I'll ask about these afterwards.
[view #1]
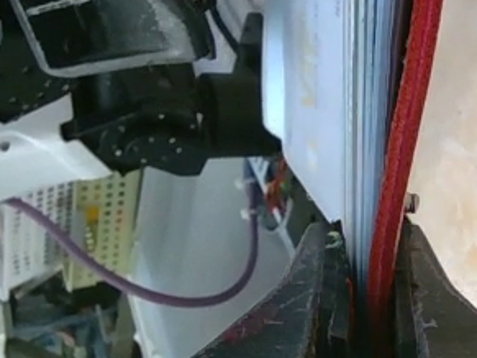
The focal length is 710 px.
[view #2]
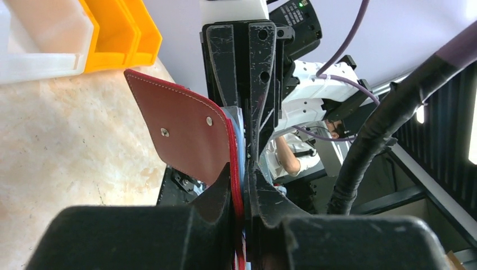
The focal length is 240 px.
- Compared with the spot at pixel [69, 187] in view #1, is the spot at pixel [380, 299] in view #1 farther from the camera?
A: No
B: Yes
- A
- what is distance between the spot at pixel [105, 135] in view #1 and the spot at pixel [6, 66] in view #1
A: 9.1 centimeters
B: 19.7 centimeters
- A
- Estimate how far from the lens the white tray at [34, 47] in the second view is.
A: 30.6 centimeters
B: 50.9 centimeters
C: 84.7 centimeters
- A
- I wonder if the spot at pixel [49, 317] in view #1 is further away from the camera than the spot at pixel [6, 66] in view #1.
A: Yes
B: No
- A
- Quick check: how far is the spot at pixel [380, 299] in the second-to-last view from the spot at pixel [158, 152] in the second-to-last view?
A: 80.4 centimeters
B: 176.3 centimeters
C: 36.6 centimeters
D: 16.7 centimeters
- C
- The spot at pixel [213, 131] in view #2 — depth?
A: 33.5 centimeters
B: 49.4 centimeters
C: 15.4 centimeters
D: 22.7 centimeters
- C
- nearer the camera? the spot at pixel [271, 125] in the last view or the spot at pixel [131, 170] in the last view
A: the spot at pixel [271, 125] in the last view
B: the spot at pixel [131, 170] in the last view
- A
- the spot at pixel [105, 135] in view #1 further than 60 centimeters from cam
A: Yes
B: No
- B
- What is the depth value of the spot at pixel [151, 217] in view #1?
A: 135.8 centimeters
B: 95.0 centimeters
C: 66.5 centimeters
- B
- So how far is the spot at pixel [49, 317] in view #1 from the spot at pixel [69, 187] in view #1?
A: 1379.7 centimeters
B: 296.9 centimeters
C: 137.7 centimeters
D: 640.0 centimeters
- B
